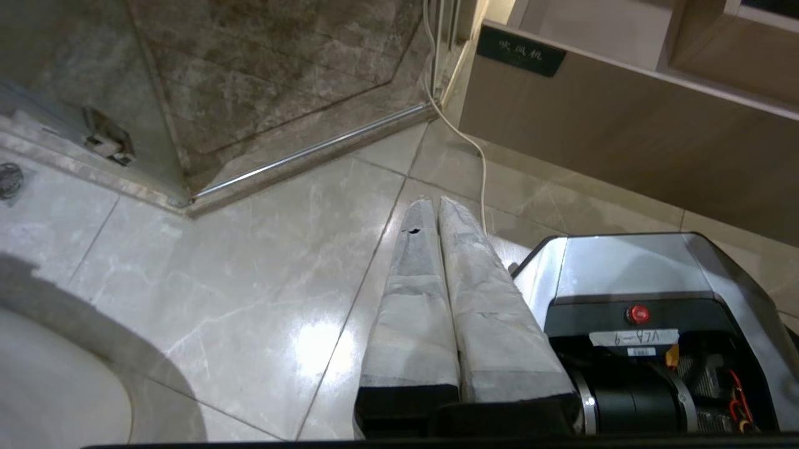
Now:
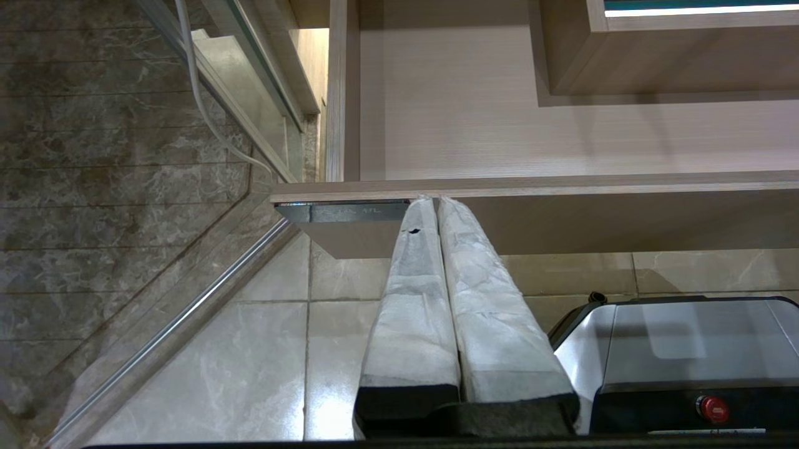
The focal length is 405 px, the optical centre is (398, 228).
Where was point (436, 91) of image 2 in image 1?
[580, 35]
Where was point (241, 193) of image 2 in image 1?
[385, 79]
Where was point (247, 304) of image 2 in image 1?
[360, 161]
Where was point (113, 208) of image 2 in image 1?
[288, 57]
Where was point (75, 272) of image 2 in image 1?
[246, 91]
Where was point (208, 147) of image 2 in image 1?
[373, 37]
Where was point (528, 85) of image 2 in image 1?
[651, 54]
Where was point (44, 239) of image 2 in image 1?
[233, 61]
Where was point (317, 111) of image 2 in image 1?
[467, 38]
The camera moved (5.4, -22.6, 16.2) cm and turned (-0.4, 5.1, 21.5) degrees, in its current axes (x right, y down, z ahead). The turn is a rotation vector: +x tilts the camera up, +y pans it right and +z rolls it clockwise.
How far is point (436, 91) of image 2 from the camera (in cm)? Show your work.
Same point in image 1: (580, 35)
Lens distortion: small
Corrected for the turn = (580, 35) rotated by (0.4, -5.1, -21.5) degrees = (459, -9)
Shift in y = -9 - 91 = -100 px
Pixels from centre = -9 - 228 = -237 px
Depth = (focal length * move down - pixels from centre * move ahead) / shift = (405 * (-22.6) - (-237) * 16.2) / (-100) = (-9153 - (-3839.4)) / (-100) = -5313.6 / (-100) = 53.1 cm
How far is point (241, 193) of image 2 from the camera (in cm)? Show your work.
Same point in image 1: (385, 79)
Lens distortion: small
Corrected for the turn = (385, 79) rotated by (0.4, -5.1, -21.5) degrees = (294, 96)
Shift in y = 96 - 193 = -97 px
Pixels from centre = 96 - 228 = -132 px
Depth = (focal length * move down - pixels from centre * move ahead) / shift = (405 * (-22.6) - (-132) * 16.2) / (-97) = (-9153 - (-2138.4)) / (-97) = -7014.6 / (-97) = 72.3 cm
